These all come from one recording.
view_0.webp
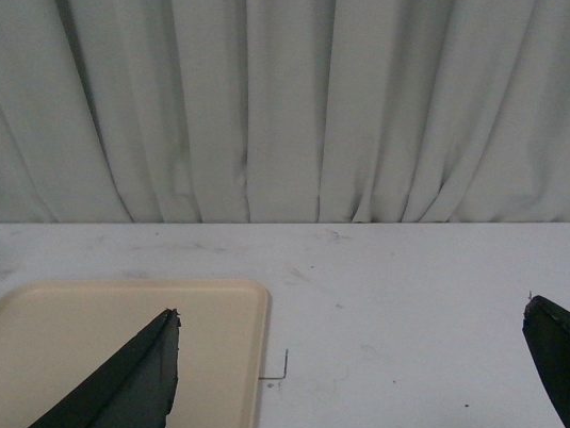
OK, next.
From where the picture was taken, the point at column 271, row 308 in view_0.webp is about 48.0cm away.
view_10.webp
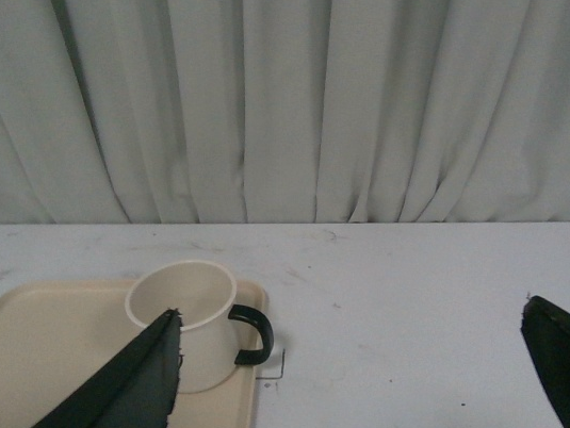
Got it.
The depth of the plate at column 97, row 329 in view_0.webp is 45.9cm.
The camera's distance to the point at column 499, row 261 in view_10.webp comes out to 53.7cm.
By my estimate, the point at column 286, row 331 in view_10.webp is 45.0cm from the camera.
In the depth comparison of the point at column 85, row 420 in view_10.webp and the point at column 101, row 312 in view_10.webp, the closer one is the point at column 85, row 420 in view_10.webp.
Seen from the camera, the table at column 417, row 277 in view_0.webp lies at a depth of 51.6cm.
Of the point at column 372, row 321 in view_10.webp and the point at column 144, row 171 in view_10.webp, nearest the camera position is the point at column 372, row 321 in view_10.webp.
